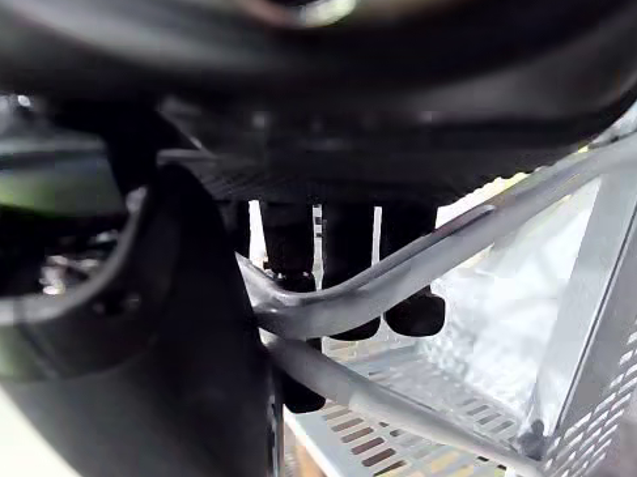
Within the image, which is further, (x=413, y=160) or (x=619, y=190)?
(x=619, y=190)

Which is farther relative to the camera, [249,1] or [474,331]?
[474,331]

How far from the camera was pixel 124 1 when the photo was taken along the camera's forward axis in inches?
1.62

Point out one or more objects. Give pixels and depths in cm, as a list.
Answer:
- handle [451,251]: 9.2 cm

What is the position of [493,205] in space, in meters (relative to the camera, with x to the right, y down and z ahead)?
(0.046, -0.009, 0.100)

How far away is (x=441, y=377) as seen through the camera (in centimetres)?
34.4

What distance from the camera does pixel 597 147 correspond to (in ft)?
0.373

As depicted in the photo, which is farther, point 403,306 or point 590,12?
point 403,306

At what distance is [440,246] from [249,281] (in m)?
0.046

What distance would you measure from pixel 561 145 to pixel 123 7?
6.0 cm

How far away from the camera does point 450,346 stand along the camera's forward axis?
0.347m

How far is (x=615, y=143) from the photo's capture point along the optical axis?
0.113 m

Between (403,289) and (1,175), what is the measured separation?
7.0 centimetres

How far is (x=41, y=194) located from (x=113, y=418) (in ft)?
0.091

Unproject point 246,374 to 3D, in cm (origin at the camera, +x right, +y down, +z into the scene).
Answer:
(-1.1, 2.1, 6.2)

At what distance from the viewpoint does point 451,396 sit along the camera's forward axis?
0.315 meters

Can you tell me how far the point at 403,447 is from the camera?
0.253 meters

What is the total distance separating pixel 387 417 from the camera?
98mm
